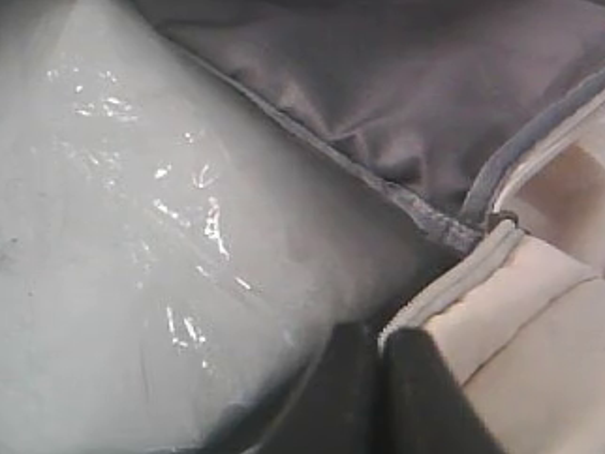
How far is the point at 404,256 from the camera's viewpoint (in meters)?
0.40

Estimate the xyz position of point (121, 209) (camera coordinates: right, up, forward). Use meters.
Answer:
(-0.075, 0.008, 0.396)

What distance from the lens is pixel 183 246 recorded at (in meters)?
0.39

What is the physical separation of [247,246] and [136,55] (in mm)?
114

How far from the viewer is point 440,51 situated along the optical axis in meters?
0.41

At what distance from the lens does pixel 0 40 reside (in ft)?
1.44

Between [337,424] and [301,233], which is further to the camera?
[301,233]

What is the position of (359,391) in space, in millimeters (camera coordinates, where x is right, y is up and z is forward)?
(6, -17, 98)

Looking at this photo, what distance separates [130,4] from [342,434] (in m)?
0.39

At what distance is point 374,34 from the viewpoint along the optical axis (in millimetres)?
422

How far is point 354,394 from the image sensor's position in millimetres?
97

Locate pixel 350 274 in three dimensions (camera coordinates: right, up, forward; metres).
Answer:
(0.020, -0.020, 0.389)

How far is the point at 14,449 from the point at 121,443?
1.40 inches

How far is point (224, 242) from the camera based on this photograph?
0.39 meters

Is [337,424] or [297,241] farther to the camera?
[297,241]

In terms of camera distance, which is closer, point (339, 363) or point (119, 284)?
point (339, 363)

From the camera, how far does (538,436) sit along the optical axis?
0.928 ft

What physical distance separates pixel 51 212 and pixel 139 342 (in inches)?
2.85

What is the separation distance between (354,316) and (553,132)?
0.11m

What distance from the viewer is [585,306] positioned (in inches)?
11.14

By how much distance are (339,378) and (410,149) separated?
255 mm
